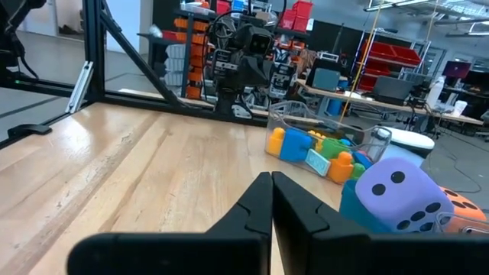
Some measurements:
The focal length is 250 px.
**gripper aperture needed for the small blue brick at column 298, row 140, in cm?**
5.8 centimetres

